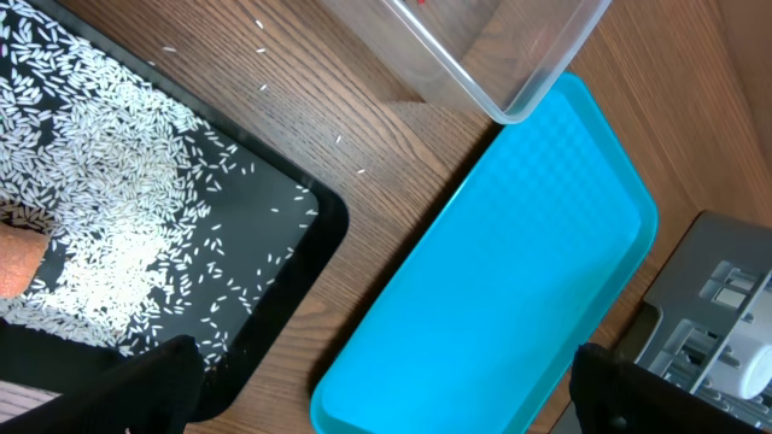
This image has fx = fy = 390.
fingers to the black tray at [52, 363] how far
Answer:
9.9 inches
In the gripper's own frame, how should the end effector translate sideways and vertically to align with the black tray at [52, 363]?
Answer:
8.0 inches to the left; 4.3 inches down
